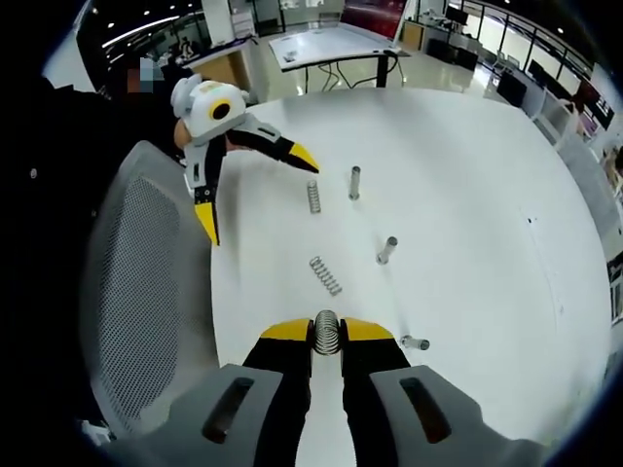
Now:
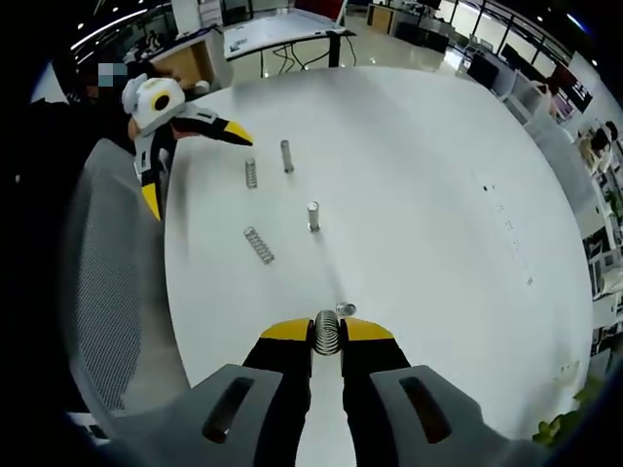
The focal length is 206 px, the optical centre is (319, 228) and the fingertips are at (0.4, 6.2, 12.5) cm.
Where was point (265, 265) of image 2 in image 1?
[332, 297]
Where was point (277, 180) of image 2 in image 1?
[342, 206]
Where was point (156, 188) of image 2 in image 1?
[212, 208]
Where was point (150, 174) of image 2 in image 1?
[205, 192]
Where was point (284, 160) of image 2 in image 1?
[351, 186]
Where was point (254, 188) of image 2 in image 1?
[318, 213]
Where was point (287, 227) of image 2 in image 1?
[355, 258]
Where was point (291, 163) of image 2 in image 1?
[357, 191]
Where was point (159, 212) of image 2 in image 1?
[215, 234]
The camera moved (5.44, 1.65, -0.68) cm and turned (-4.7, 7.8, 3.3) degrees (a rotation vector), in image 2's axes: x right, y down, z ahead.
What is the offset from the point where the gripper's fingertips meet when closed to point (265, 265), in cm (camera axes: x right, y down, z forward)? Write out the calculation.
Match in image 1: (332, 297)
Lens distortion: too large to triangulate
Estimated depth ≈ 25.1 cm
Right of the camera ≈ -6.8 cm
Down from the camera ≈ 4.8 cm
Offset = (right, down, depth) - fingertips = (-6.8, 4.8, 25.1) - (0.4, 6.2, 12.5) = (-7.2, -1.4, 12.6) cm
Between the fingers? no
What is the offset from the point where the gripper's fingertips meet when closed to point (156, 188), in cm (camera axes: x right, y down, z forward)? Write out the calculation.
Match in image 1: (212, 208)
Lens distortion: too large to triangulate
Estimated depth ≈ 18.8 cm
Right of the camera ≈ -19.9 cm
Down from the camera ≈ -4.9 cm
Offset = (right, down, depth) - fingertips = (-19.9, -4.9, 18.8) - (0.4, 6.2, 12.5) = (-20.3, -11.1, 6.3) cm
Between the fingers? no
